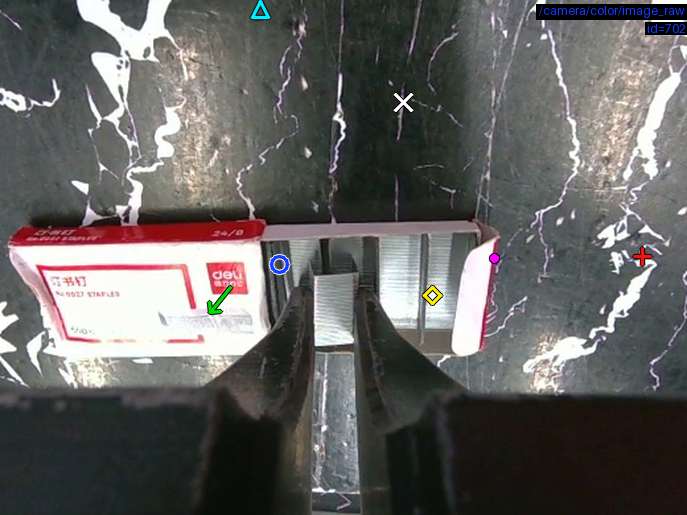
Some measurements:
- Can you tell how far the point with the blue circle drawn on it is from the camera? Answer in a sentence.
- By my estimate, the point with the blue circle drawn on it is 14 centimeters from the camera.
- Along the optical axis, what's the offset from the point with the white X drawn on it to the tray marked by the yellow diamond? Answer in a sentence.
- The tray marked by the yellow diamond sits deeper in the scene than the point with the white X drawn on it, by 2 centimeters.
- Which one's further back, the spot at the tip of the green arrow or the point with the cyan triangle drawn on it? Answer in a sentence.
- Of the spot at the tip of the green arrow and the point with the cyan triangle drawn on it, the camera is farther from the spot at the tip of the green arrow.
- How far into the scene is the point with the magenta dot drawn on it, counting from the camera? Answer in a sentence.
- The camera sees the point with the magenta dot drawn on it at a depth of 14 centimeters.
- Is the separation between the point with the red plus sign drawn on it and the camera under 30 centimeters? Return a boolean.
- True
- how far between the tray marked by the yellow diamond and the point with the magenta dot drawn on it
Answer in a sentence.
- Measured in 3D, the distance from the tray marked by the yellow diamond to the point with the magenta dot drawn on it is 2 centimeters.
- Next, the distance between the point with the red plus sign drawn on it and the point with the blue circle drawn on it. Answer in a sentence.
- A straight line from the point with the red plus sign drawn on it to the point with the blue circle drawn on it would be 10 centimeters long.
